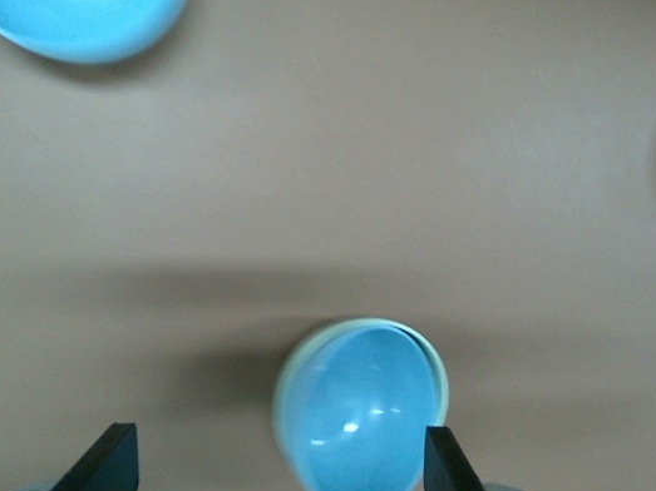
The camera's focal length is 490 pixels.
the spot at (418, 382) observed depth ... 0.377 m
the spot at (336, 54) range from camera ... 0.376 m
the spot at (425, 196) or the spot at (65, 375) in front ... The spot at (65, 375)
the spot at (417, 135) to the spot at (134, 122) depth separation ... 0.065 m
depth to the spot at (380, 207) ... 0.402 m
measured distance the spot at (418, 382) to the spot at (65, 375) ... 0.263 m
